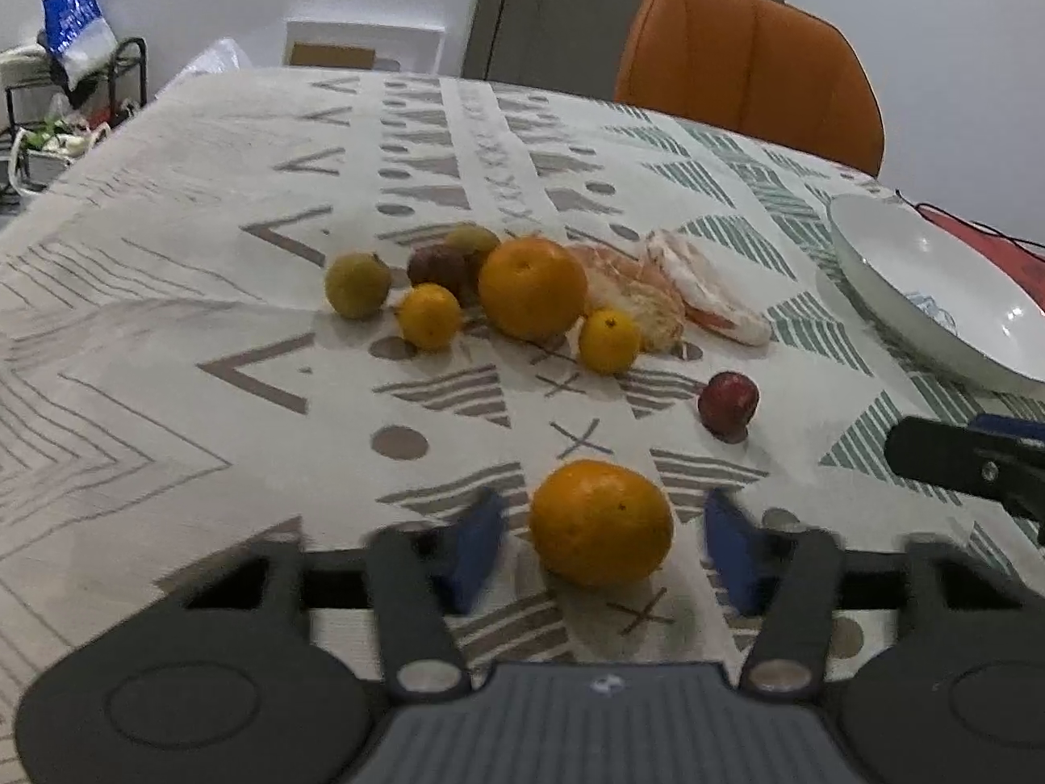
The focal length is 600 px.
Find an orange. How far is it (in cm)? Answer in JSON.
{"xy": [601, 524], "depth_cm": 14.6}
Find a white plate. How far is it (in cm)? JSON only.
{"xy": [946, 298], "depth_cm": 40.4}
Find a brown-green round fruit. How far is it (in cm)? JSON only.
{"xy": [359, 280], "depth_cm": 21.2}
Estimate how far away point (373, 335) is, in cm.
21.8
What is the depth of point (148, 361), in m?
0.17
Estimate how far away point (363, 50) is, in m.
1.40
